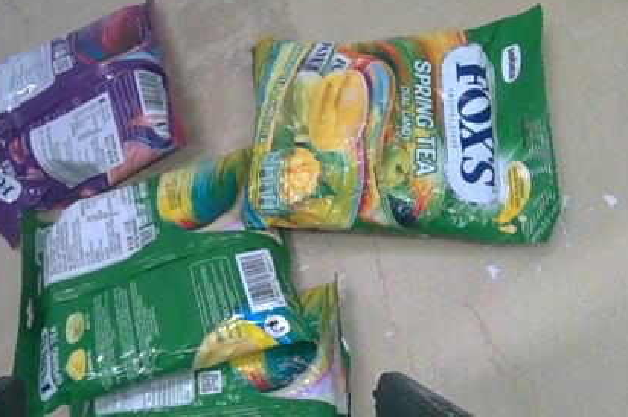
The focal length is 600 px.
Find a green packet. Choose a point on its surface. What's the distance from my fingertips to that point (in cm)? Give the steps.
Where the fingertips would meet: pixel (198, 388), depth ≈ 14.8 cm
Green packet: pixel (415, 134), depth ≈ 31.3 cm
Forward = object depth − fingertip depth = 31.3 − 14.8 = 16.5 cm
Right of the fingertips ≈ 10.5 cm
Down from the fingertips ≈ -10.6 cm
Total distance = √(forward² + right² + down²) = √(16.5² + 10.5² + (-10.6)²) = 22.2 cm
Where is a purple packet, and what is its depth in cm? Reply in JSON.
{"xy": [73, 114], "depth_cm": 37.0}
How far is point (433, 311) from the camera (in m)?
0.316
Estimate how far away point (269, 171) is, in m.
0.324
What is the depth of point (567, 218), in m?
0.312
